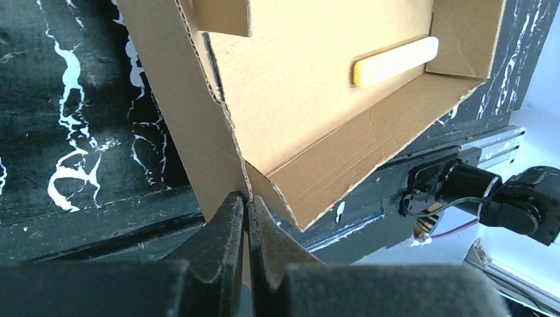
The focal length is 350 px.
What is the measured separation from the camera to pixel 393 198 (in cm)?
45.3

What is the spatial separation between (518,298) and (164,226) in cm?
76.0

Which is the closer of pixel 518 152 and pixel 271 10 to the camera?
pixel 271 10

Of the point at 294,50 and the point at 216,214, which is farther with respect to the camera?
the point at 294,50

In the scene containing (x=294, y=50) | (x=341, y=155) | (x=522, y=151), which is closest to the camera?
(x=294, y=50)

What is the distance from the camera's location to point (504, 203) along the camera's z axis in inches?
17.19

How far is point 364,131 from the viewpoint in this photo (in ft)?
0.967

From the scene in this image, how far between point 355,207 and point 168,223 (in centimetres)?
22.8

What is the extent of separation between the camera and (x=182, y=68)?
0.132 metres

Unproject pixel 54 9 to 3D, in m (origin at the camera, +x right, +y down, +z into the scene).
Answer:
(-0.104, -0.069, 0.152)

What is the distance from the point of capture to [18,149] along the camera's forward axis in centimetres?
16.1

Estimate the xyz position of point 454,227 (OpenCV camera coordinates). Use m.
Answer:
(0.297, 0.118, 0.619)

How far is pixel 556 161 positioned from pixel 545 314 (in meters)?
0.287

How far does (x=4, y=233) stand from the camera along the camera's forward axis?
172 mm

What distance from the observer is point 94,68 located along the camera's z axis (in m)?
0.172

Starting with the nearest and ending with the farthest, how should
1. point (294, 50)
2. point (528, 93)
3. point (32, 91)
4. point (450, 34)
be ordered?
point (32, 91) → point (294, 50) → point (450, 34) → point (528, 93)

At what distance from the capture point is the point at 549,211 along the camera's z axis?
1.355ft

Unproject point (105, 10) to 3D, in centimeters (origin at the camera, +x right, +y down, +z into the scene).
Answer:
(-8.7, -7.4, 16.7)

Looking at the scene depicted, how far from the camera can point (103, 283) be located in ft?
0.101

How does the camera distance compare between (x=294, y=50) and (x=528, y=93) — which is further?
(x=528, y=93)

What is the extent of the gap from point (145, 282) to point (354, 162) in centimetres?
24.3

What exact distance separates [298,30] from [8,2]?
16.8 centimetres

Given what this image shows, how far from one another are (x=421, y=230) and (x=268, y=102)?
0.400 m
